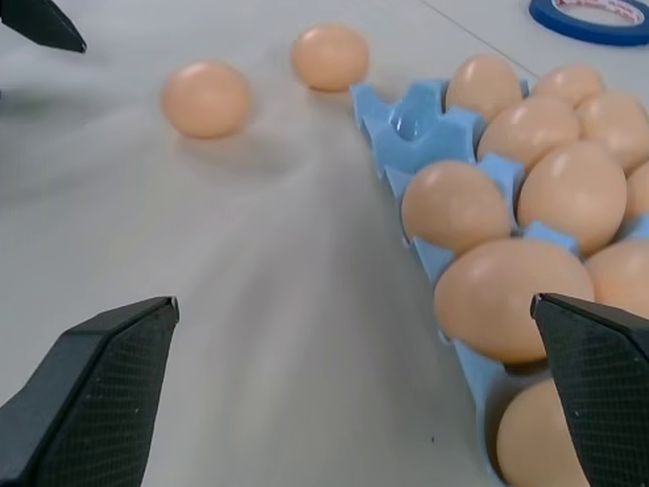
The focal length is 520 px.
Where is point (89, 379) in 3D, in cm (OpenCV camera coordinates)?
(-3.0, 1.7, 6.6)

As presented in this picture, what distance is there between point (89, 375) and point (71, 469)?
1.1 centimetres

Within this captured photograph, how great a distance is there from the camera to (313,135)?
310 mm

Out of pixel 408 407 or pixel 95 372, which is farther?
pixel 408 407

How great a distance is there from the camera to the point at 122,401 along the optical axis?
74 mm

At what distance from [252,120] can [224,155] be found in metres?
0.038

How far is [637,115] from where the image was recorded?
0.246 metres

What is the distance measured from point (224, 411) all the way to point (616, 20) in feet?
1.612

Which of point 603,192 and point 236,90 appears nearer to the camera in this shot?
point 603,192

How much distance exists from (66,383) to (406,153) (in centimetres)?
21.9

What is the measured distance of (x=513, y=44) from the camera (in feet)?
1.384

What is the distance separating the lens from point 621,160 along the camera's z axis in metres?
0.241

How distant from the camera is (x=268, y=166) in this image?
0.285 metres

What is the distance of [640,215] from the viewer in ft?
0.676

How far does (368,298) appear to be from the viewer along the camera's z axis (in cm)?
21.9

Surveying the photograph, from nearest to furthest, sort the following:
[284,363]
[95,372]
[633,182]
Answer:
[95,372], [284,363], [633,182]

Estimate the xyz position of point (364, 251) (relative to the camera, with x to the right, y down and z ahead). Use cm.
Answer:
(1.9, 0.4, 24.0)

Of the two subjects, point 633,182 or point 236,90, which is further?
point 236,90

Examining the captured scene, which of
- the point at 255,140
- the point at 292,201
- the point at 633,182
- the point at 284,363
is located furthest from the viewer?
the point at 255,140

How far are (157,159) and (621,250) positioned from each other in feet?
0.747

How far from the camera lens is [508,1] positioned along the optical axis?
0.496 meters

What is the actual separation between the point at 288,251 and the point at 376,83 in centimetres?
17.2

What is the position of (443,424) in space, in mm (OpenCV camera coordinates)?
(42, 63, 178)
